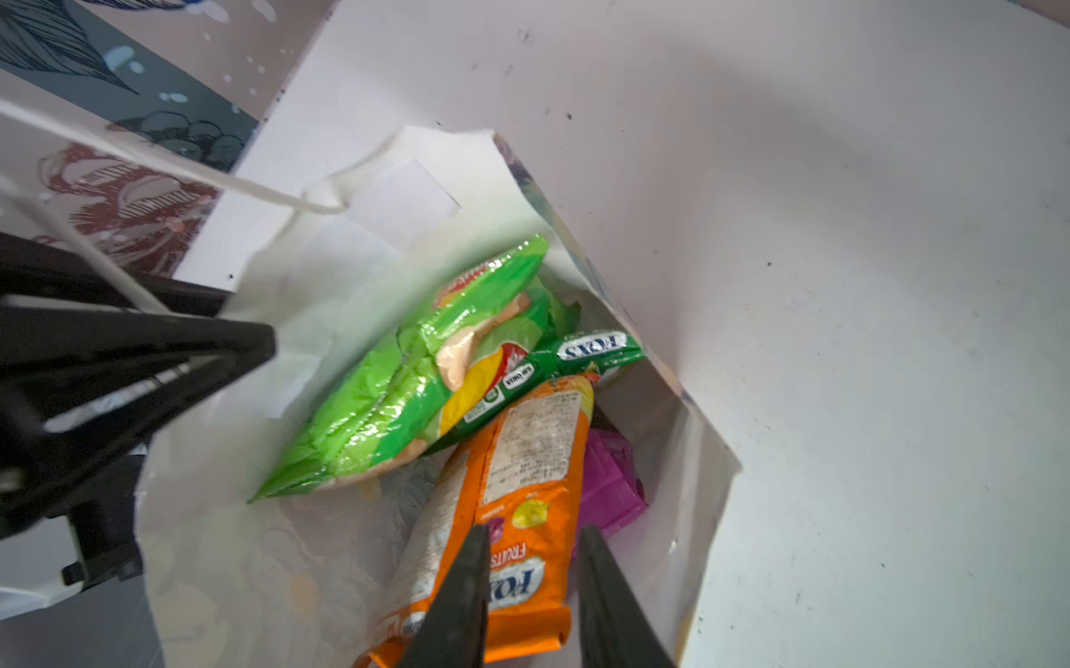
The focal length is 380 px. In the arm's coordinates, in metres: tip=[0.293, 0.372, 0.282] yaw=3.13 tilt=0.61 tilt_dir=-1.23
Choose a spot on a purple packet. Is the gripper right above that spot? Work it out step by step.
Purple packet: pixel (614, 486)
Going straight down, the gripper lands at: (570, 476)
Offset right in the image ≈ 0.016 m
Offset up in the image ≈ -0.016 m
Image right, in the arm's axes = (cos(yaw), sin(yaw)) = (cos(3.13), sin(3.13)) = (-1.000, 0.012)
Image up, in the arm's axes = (-sin(yaw), cos(yaw)) = (-0.012, -1.000)
Move = offset right * image right + offset up * image up = 0.016 * (-1.000, 0.012) + (-0.016) * (-0.012, -1.000) = (-0.016, 0.016) m
Target = tip + move = (0.293, 0.372) + (-0.016, 0.016) = (0.277, 0.388) m
Distance to move = sqrt((-0.016)^2 + 0.016^2) = 0.023 m
Lined up (within 0.02 m)? 0.023 >= 0.02, so no
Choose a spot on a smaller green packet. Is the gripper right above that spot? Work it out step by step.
Smaller green packet: pixel (578, 353)
Going straight down, the gripper lands at: (570, 476)
Offset right in the image ≈ -0.004 m
Offset up in the image ≈ 0.052 m
Image right, in the arm's axes = (cos(yaw), sin(yaw)) = (cos(3.13), sin(3.13)) = (-1.000, 0.012)
Image up, in the arm's axes = (-sin(yaw), cos(yaw)) = (-0.012, -1.000)
Move = offset right * image right + offset up * image up = -0.004 * (-1.000, 0.012) + 0.052 * (-0.012, -1.000) = (0.003, -0.052) m
Target = tip + move = (0.293, 0.372) + (0.003, -0.052) = (0.296, 0.320) m
Distance to move = sqrt(0.003^2 + (-0.052)^2) = 0.052 m
Lined up (within 0.02 m)? 0.052 >= 0.02, so no
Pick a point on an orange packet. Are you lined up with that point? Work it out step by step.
Orange packet: pixel (521, 462)
Going straight down, the gripper lands at: (570, 476)
Offset right in the image ≈ -0.026 m
Offset up in the image ≈ 0.001 m
Image right, in the arm's axes = (cos(yaw), sin(yaw)) = (cos(3.13), sin(3.13)) = (-1.000, 0.012)
Image up, in the arm's axes = (-sin(yaw), cos(yaw)) = (-0.012, -1.000)
Move = offset right * image right + offset up * image up = -0.026 * (-1.000, 0.012) + 0.001 * (-0.012, -1.000) = (0.026, -0.001) m
Target = tip + move = (0.293, 0.372) + (0.026, -0.001) = (0.319, 0.371) m
Distance to move = sqrt(0.026^2 + (-0.001)^2) = 0.026 m
Lined up (within 0.02 m)? 0.026 >= 0.02, so no
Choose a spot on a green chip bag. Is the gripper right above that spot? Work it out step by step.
Green chip bag: pixel (399, 399)
Going straight down, the gripper lands at: (570, 476)
Offset right in the image ≈ -0.080 m
Offset up in the image ≈ 0.029 m
Image right, in the arm's axes = (cos(yaw), sin(yaw)) = (cos(3.13), sin(3.13)) = (-1.000, 0.012)
Image up, in the arm's axes = (-sin(yaw), cos(yaw)) = (-0.012, -1.000)
Move = offset right * image right + offset up * image up = -0.080 * (-1.000, 0.012) + 0.029 * (-0.012, -1.000) = (0.080, -0.030) m
Target = tip + move = (0.293, 0.372) + (0.080, -0.030) = (0.373, 0.342) m
Distance to move = sqrt(0.080^2 + (-0.030)^2) = 0.085 m
Lined up (within 0.02 m)? 0.085 >= 0.02, so no
